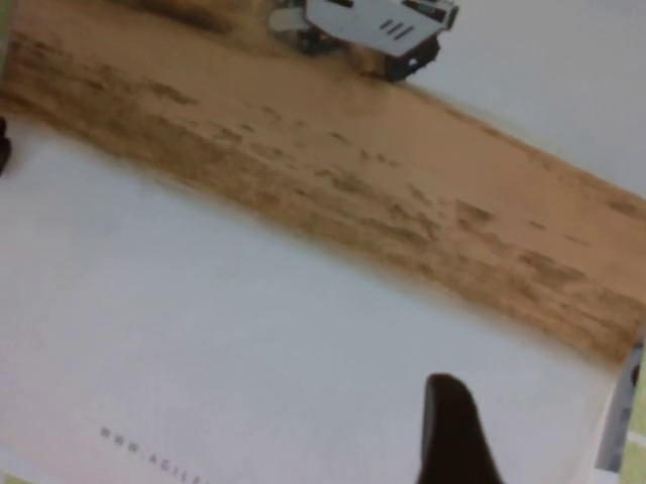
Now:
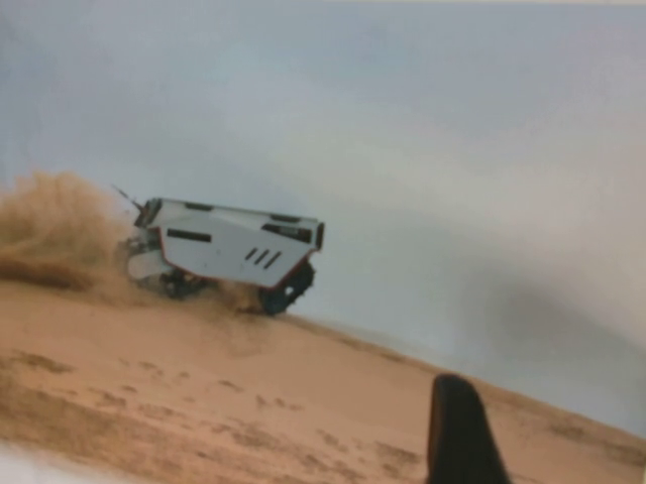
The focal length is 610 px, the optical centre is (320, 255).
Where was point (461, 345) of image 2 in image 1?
[554, 129]
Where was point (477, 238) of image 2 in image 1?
[592, 41]
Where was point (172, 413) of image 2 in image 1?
[281, 154]
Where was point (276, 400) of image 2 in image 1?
[377, 155]
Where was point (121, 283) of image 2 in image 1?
[259, 33]
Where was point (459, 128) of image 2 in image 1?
out of view
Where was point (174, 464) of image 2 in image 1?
[273, 196]
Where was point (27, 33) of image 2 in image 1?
out of view
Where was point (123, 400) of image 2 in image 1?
[239, 137]
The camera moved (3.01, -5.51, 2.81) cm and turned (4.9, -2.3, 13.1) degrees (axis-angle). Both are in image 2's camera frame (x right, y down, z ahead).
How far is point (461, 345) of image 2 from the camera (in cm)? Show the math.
In image 1: (554, 129)
Lens distortion: small
With the camera's turn undone = (554, 129) rotated by (-4.9, 2.3, -13.1) degrees = (549, 129)
Disparity in y = 129 - 345 = -216 px
Pixels from centre = 129 - 255 = -126 px
Depth = (focal length · move down - pixels from centre · move ahead) / disparity = (610 · (-5.51) - (-126) · 2.81) / (-216) = (-3361.1 - (-354.06)) / (-216) = -3007.04 / (-216) = 13.9 cm
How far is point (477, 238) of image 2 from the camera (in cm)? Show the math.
In image 1: (592, 41)
Lens distortion: small
With the camera's turn undone = (592, 41) rotated by (-4.9, 2.3, -13.1) degrees = (564, 37)
Disparity in y = 37 - 238 = -201 px
Pixels from centre = 37 - 255 = -218 px
Depth = (focal length · move down - pixels from centre · move ahead) / disparity = (610 · (-5.51) - (-218) · 2.81) / (-201) = (-3361.1 - (-612.58)) / (-201) = -2748.52 / (-201) = 13.7 cm
